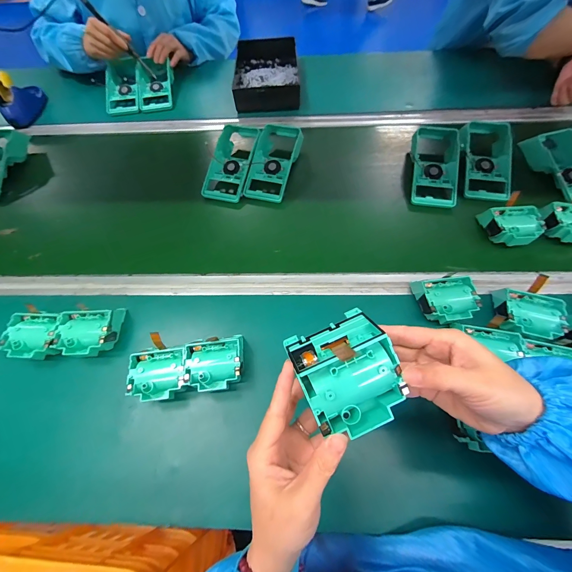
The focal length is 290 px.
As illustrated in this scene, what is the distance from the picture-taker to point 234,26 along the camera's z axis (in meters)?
0.905

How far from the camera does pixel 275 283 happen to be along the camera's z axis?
1.551 ft

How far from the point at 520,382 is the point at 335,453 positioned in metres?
0.145

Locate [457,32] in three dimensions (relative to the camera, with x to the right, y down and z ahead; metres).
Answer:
(0.466, -0.689, 0.780)

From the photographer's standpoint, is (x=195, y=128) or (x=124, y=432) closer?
(x=124, y=432)

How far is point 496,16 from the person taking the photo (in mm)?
616

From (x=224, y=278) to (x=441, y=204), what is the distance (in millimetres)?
420

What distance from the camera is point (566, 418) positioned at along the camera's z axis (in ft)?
0.658

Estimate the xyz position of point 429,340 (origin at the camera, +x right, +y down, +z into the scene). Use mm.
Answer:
(115, 44, 229)

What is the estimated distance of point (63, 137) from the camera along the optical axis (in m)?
0.658

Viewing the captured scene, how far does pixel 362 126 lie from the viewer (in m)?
0.704

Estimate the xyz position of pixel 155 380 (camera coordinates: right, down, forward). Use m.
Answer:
(-0.173, 0.125, 0.380)

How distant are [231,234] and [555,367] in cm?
69.7

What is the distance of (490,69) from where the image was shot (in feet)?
2.634

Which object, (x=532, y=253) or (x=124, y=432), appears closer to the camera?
(x=124, y=432)

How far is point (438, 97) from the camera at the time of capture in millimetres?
919

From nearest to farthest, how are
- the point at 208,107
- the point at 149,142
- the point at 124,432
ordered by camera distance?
1. the point at 124,432
2. the point at 149,142
3. the point at 208,107

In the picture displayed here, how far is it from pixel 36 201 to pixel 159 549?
74.2 centimetres

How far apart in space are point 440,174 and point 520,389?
1.570 feet

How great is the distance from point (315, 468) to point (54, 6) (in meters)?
1.199

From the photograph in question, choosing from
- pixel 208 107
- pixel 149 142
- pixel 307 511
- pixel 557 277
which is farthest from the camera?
pixel 208 107

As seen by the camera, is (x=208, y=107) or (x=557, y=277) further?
(x=208, y=107)

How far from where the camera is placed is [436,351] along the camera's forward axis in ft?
0.749
